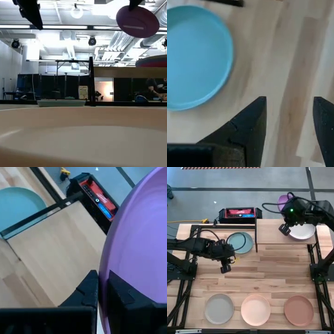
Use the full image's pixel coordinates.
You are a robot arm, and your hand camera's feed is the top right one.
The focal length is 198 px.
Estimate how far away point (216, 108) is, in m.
0.34
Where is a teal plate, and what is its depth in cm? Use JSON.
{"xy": [183, 56], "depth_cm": 35.6}
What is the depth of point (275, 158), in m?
0.31
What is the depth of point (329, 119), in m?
0.08
